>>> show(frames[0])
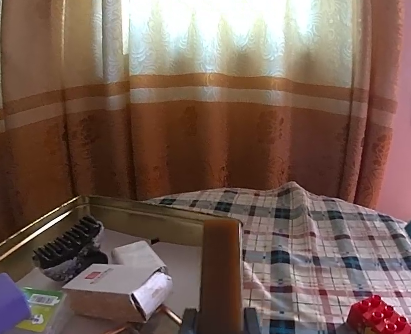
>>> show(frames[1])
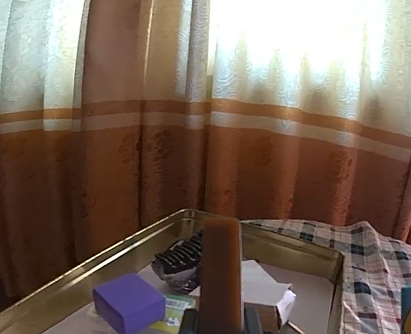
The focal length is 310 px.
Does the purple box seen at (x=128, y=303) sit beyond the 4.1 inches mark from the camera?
yes
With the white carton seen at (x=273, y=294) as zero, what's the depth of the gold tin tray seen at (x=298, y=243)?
about 4.2 inches
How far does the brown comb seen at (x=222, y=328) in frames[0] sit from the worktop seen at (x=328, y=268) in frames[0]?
about 9.0 inches
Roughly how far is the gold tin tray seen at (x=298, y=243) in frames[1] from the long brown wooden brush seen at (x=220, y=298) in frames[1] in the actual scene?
about 9.3 inches
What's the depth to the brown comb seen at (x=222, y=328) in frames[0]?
about 3.7 inches
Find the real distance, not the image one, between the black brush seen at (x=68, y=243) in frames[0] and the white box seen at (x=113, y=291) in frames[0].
about 3.3 inches
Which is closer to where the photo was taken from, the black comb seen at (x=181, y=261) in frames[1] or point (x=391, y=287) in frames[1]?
the black comb seen at (x=181, y=261) in frames[1]
